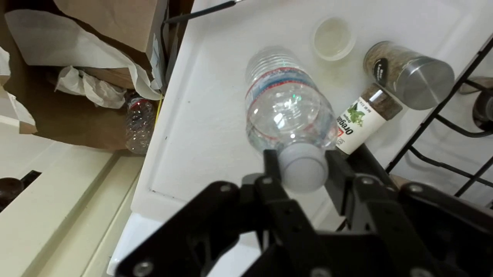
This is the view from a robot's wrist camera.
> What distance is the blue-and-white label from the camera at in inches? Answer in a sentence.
That's 7.8 inches.
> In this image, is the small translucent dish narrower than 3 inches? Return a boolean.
true
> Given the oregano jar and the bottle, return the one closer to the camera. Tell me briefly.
the bottle
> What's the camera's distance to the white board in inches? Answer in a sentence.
I'd say 15.0 inches.
